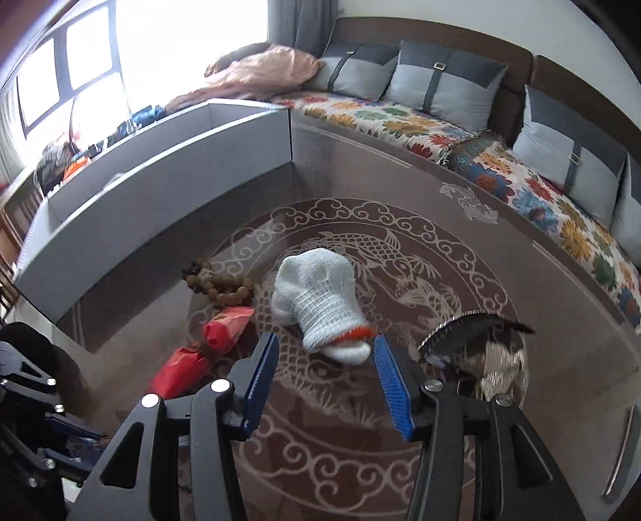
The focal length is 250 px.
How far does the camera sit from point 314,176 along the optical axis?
366mm

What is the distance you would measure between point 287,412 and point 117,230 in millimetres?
296

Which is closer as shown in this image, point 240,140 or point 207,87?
point 240,140

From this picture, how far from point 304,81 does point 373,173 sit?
1.213 meters

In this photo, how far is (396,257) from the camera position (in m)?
0.261

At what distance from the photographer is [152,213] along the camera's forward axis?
0.859ft

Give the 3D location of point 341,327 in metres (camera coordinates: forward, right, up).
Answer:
(0.162, 0.011, -0.035)

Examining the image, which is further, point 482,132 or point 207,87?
point 207,87

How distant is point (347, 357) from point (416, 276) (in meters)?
0.133

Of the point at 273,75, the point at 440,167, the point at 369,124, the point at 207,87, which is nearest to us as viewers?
the point at 440,167

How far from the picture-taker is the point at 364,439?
0.152 m

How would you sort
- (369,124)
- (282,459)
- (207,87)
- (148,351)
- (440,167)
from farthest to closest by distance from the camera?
1. (207,87)
2. (369,124)
3. (440,167)
4. (148,351)
5. (282,459)

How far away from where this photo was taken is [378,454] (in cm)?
14.4

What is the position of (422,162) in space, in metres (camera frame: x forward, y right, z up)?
(0.417, 0.189, 0.218)

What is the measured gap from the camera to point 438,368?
18.3 centimetres

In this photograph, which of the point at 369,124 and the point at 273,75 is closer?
the point at 369,124

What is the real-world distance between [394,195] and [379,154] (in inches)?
5.71

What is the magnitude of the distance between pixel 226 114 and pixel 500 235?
0.564 meters

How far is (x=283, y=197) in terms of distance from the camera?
330 mm

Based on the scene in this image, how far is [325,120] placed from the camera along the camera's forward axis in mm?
852

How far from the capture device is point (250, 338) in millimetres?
203

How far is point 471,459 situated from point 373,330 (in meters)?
0.149

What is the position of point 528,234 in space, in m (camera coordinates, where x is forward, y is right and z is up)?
(0.300, 0.336, 0.068)
